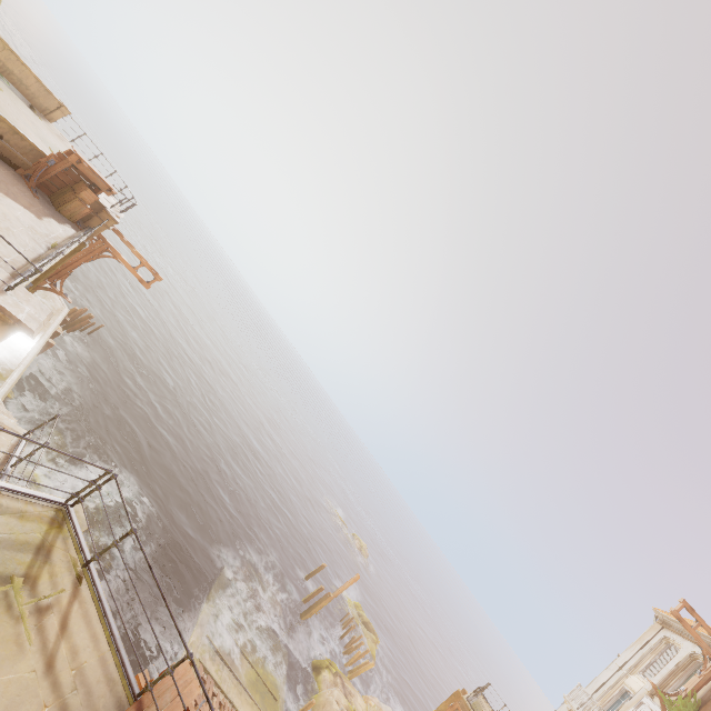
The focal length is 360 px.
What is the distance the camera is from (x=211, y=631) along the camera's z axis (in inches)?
710

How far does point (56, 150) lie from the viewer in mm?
15195

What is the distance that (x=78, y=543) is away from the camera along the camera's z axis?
6.31 metres

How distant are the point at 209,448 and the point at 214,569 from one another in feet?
45.4

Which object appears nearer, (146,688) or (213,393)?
(146,688)

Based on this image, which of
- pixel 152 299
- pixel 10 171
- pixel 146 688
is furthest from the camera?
pixel 152 299

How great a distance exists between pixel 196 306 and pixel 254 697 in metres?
73.6

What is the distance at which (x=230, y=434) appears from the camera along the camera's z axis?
1714 inches

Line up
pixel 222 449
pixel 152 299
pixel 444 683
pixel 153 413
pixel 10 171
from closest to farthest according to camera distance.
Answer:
pixel 10 171, pixel 153 413, pixel 222 449, pixel 152 299, pixel 444 683

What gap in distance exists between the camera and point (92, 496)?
1723 centimetres

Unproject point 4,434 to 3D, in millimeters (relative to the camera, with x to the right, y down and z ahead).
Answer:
(-8673, 1966, 8797)

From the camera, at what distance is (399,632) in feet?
178

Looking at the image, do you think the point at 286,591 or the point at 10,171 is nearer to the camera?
the point at 10,171

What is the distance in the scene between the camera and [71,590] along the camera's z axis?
570 centimetres

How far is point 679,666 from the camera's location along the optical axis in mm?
20016

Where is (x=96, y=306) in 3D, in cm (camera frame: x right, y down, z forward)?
(-2413, -460, 3306)

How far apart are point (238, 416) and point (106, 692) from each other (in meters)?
48.9

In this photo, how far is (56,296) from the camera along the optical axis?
22562 mm

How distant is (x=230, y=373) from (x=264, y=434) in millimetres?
14252

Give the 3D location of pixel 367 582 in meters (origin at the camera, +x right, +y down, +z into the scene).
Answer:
(1.85, 36.05, 56.41)

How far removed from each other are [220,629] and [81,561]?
16.9m

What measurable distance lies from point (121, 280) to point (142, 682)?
48570 millimetres
